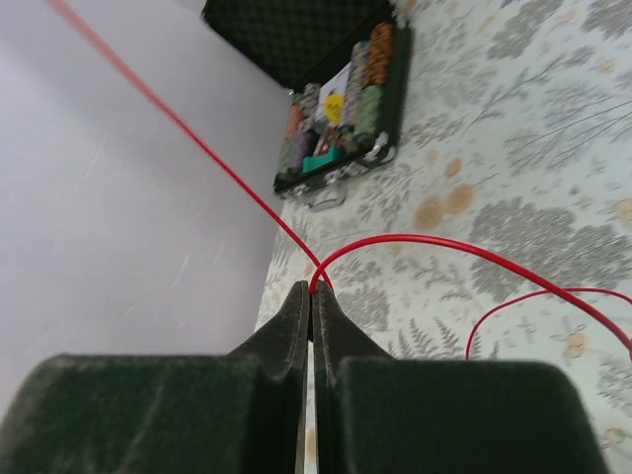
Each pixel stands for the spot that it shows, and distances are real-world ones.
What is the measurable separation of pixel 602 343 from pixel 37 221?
27.76 inches

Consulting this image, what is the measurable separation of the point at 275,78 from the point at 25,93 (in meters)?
0.41

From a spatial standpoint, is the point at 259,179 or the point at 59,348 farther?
the point at 259,179

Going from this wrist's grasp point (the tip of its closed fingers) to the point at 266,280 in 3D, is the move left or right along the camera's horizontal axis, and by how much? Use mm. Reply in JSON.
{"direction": "left", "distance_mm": 92}

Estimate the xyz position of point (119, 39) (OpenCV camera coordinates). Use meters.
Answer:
(-0.336, -0.346, 0.656)

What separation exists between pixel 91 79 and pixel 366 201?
50.0 cm

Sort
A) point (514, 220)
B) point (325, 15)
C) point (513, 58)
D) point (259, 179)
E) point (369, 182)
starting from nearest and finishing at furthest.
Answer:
point (514, 220)
point (513, 58)
point (369, 182)
point (325, 15)
point (259, 179)

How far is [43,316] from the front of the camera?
0.58 metres

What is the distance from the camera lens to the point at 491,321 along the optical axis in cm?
31.7

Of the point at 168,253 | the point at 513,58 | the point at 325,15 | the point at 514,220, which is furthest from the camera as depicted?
the point at 168,253

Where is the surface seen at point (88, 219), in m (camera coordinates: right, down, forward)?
(-0.368, -0.035, 0.621)

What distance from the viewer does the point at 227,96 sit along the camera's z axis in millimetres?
749

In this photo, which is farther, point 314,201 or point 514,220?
point 314,201

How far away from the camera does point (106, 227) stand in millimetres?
634

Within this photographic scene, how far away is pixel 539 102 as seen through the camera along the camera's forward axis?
33.5 centimetres

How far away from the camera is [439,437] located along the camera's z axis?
3.0 cm

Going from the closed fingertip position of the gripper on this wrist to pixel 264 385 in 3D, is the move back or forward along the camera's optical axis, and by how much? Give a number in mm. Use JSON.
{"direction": "back", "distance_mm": 109}

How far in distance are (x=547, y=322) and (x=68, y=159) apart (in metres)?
0.68

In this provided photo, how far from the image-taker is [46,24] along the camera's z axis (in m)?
0.60

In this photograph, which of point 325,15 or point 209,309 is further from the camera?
point 209,309

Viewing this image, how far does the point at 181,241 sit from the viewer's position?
2.281ft

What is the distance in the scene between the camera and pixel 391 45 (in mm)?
504

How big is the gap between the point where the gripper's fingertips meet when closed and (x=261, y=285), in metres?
0.63

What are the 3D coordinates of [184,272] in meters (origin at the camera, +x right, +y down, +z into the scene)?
(-0.238, 0.055, 0.697)

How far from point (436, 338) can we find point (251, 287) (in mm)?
465

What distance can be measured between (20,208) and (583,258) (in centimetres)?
70.5

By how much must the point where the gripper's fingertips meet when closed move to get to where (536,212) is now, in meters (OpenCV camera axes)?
(0.179, -0.042, 0.161)
